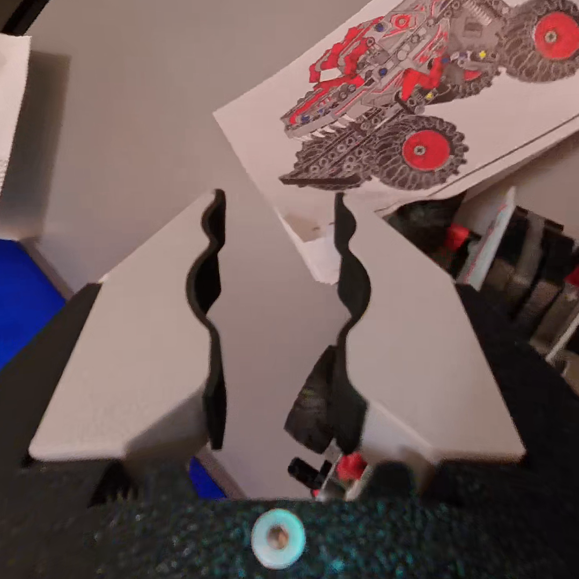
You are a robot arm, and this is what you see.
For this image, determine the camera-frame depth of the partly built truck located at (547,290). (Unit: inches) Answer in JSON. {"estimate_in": 6.7}
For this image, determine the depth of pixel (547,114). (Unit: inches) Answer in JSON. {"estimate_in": 8.6}
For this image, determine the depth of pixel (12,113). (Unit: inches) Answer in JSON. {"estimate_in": 11.3}
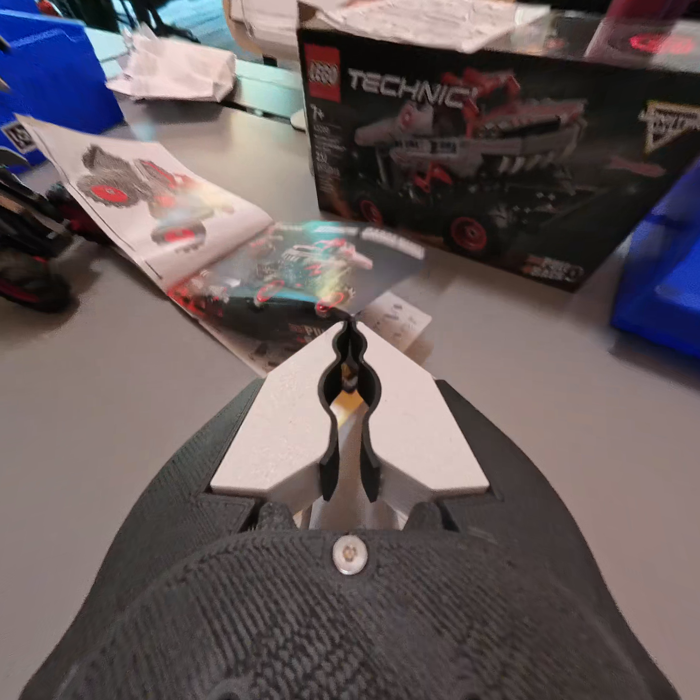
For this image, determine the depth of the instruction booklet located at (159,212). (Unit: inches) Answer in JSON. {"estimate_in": 11.5}
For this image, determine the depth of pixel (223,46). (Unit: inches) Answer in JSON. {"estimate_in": 120.1}
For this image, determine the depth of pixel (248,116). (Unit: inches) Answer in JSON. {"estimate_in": 18.0}
